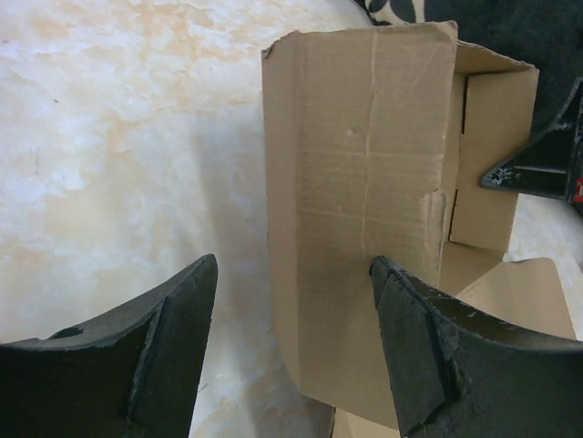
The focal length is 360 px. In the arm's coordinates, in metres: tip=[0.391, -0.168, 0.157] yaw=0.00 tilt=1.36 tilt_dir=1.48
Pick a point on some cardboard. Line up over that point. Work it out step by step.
Cardboard: at (389, 120)
Spot straight below the gripper: (223, 323)
Gap right in the image ~ 0.018 m
Gap up in the image ~ 0.046 m
Image right, in the arm's axes = (cos(yaw), sin(yaw)) = (cos(0.00), sin(0.00)) = (1.000, 0.000)
Image up, in the arm's axes = (-sin(yaw), cos(yaw)) = (0.000, 1.000)
Move = gap right * image right + gap up * image up = 0.018 * (1.000, 0.000) + 0.046 * (0.000, 1.000) = (0.018, 0.046) m
Goal = tip + move = (0.391, -0.168) + (0.018, 0.046) = (0.409, -0.122) m
Distance to move = sqrt(0.018**2 + 0.046**2) = 0.049 m
Lined up already (within 0.02 m)? 0.049 >= 0.02, so no
